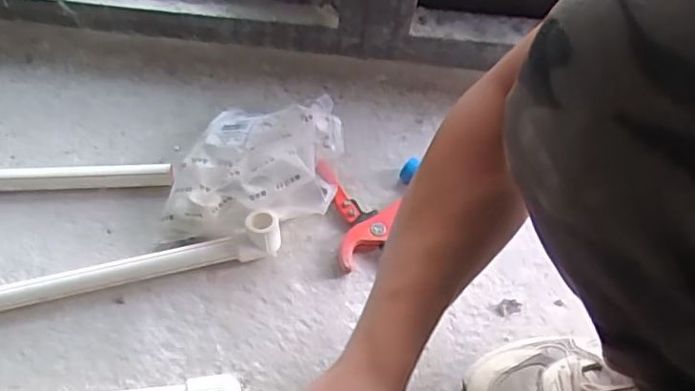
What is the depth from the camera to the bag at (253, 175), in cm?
61.6
